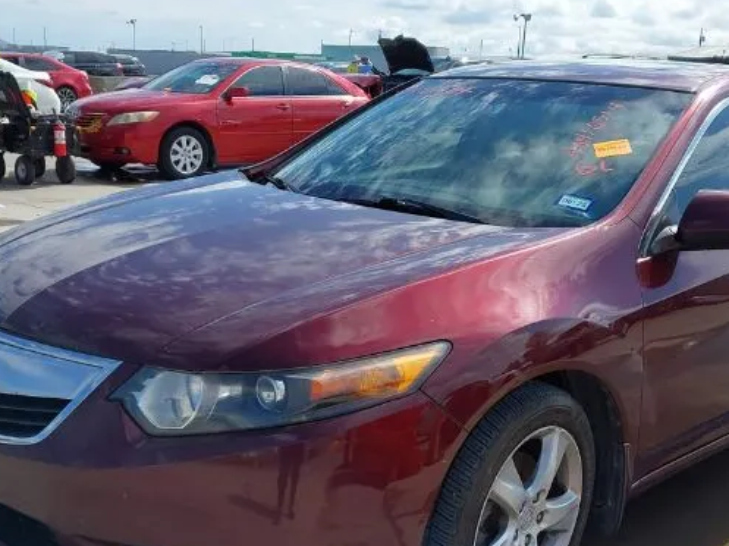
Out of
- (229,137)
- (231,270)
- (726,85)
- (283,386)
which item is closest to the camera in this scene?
(283,386)

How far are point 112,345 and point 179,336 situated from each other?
0.54ft

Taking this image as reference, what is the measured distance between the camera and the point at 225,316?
243 cm

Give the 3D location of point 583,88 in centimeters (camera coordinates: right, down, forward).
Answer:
(78, -66, 361)

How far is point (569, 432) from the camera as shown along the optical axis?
2.77 m

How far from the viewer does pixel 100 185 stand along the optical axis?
1216cm

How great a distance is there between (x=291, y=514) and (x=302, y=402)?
0.25m

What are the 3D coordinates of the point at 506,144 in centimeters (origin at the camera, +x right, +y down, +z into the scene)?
(48, -43, 344)

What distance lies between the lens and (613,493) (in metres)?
3.00

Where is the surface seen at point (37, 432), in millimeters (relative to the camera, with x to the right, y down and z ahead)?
(-757, 370, 2394)

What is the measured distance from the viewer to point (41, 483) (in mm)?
2340

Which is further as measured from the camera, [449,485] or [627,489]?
[627,489]

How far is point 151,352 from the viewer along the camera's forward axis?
2.35m

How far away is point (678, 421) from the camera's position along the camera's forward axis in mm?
3148

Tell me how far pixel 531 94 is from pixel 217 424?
1.96 meters

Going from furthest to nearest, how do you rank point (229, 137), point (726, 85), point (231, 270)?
point (229, 137), point (726, 85), point (231, 270)

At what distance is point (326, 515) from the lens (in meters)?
2.26

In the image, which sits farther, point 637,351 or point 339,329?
point 637,351

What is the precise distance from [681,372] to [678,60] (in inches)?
62.8

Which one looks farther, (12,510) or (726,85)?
(726,85)

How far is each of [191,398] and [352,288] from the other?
48 cm

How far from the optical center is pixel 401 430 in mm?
2312

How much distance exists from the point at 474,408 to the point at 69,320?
3.31 feet
